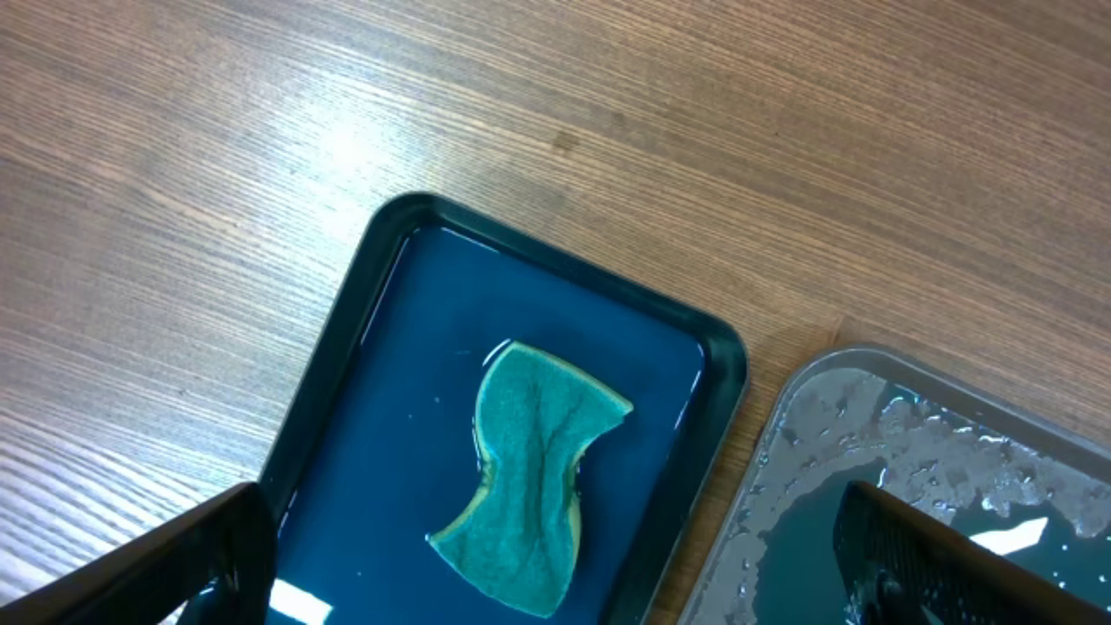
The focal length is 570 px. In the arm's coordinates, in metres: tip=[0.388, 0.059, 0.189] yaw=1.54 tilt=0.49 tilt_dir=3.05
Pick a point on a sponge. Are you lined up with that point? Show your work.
Sponge: at (549, 408)
Spot straight below the gripper: (540, 398)
Error right in the image ~ 0.004 m
Error up in the image ~ -0.005 m
Image right, in the arm's axes = (cos(yaw), sin(yaw)) = (cos(1.54), sin(1.54)) = (0.031, 1.000)
Image up, in the arm's axes = (-sin(yaw), cos(yaw)) = (-1.000, 0.031)
Move = error right * image right + error up * image up = 0.004 * (0.031, 1.000) + (-0.005) * (-1.000, 0.031) = (0.005, 0.004) m
Goal = tip + move = (0.388, 0.059) + (0.005, 0.004) = (0.393, 0.063) m
Length of the move = sqrt(0.005**2 + 0.004**2) = 0.006 m
Lined up (within 0.02 m)? 0.006 < 0.02, so yes
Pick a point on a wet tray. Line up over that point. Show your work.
Wet tray: at (877, 422)
Spot straight below the gripper: (540, 398)
Error right in the image ~ 0.181 m
Error up in the image ~ -0.016 m
Image right, in the arm's axes = (cos(yaw), sin(yaw)) = (cos(1.54), sin(1.54)) = (0.031, 1.000)
Image up, in the arm's axes = (-sin(yaw), cos(yaw)) = (-1.000, 0.031)
Move = error right * image right + error up * image up = 0.181 * (0.031, 1.000) + (-0.016) * (-1.000, 0.031) = (0.022, 0.181) m
Goal = tip + move = (0.388, 0.059) + (0.022, 0.181) = (0.410, 0.240) m
Length of the move = sqrt(0.022**2 + 0.181**2) = 0.182 m
Lined up before moving (within 0.02 m)? 0.182 >= 0.02, so no
